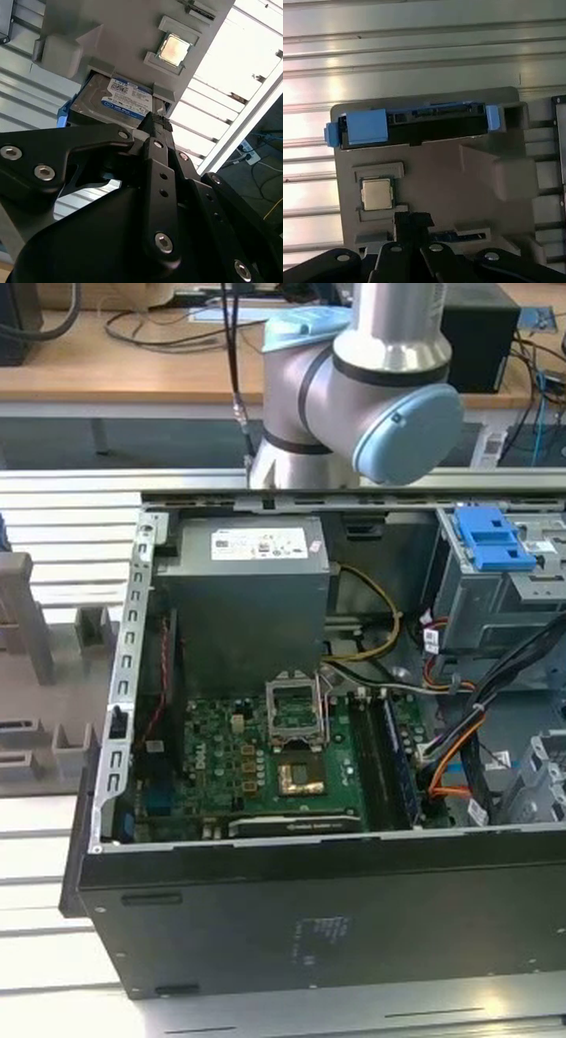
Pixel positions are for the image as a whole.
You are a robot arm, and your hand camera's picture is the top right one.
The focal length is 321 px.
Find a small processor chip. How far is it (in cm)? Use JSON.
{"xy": [377, 192], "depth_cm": 34.7}
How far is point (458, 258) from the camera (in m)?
0.110
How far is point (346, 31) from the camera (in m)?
0.374
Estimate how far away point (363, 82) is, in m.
0.372
